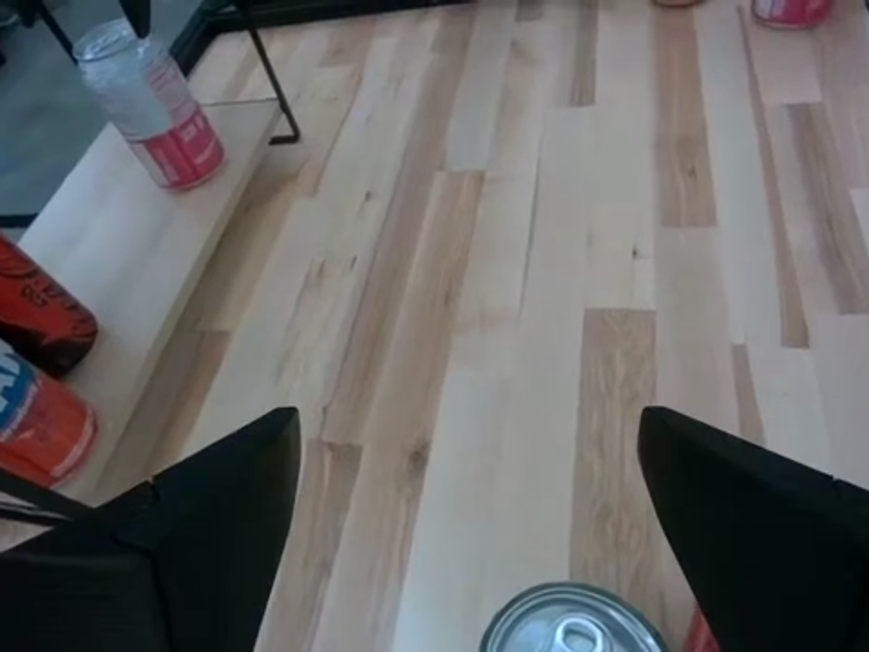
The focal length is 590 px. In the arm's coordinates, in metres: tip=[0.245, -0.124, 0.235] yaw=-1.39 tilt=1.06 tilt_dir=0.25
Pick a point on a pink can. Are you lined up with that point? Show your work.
Pink can: pixel (131, 73)
Spot straight below the gripper: (490, 612)
Gap right in the picture ≈ -0.225 m
Gap up in the picture ≈ 0.356 m
Picture right, in the arm's axes = (cos(yaw), sin(yaw)) = (cos(-1.39), sin(-1.39)) = (0.180, -0.984)
Picture up, in the arm's axes = (-sin(yaw), cos(yaw)) = (0.984, 0.180)
Move = gap right × picture right + gap up × picture up = -0.225 × (0.180, -0.984) + 0.356 × (0.984, 0.180) = (0.310, 0.285) m
New position = tip + move = (0.245, -0.124) + (0.310, 0.285) = (0.555, 0.161) m
Distance to move = √(0.310² + 0.285²) = 0.421 m
Lined up (within 0.02 m)? 0.421 ≥ 0.02, so no
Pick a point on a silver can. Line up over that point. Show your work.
Silver can: pixel (565, 616)
Spot straight below the gripper: (490, 612)
Gap right in the picture ≈ 0.024 m
Gap up in the picture ≈ -0.004 m
Picture right, in the arm's axes = (cos(yaw), sin(yaw)) = (cos(-1.39), sin(-1.39)) = (0.180, -0.984)
Picture up, in the arm's axes = (-sin(yaw), cos(yaw)) = (0.984, 0.180)
Move = gap right × picture right + gap up × picture up = 0.024 × (0.180, -0.984) + (-0.004) × (0.984, 0.180) = (0.000, -0.024) m
New position = tip + move = (0.245, -0.124) + (0.000, -0.024) = (0.245, -0.148) m
Distance to move = √(0.000² + (-0.024)²) = 0.024 m
Already lined up (within 0.02 m)? 0.024 ≥ 0.02, so no
